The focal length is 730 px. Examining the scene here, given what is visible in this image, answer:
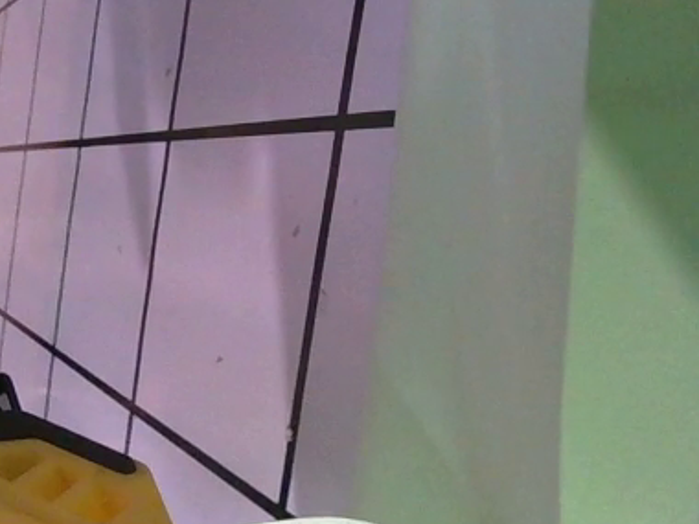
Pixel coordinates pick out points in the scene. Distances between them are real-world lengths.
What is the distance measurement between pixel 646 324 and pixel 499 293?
25mm

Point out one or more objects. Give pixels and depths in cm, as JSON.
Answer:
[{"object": "sheet", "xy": [685, 214], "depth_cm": 11.3}]

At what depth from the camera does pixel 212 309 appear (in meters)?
0.221

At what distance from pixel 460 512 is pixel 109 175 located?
222 millimetres

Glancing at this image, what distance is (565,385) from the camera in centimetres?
12.4

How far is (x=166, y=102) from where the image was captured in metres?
0.263

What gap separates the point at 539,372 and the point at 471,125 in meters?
0.051

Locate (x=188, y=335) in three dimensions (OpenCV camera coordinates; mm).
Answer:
(-52, 24, 231)

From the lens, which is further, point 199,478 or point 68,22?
point 68,22

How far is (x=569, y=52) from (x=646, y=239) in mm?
35

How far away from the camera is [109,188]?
0.299 meters

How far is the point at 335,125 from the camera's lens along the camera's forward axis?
0.598 feet

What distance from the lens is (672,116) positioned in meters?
0.117

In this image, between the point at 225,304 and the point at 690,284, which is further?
the point at 225,304

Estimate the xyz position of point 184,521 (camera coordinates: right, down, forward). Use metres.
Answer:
(-0.052, 0.082, 0.221)

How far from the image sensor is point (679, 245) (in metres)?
0.113

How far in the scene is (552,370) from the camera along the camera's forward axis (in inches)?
4.82
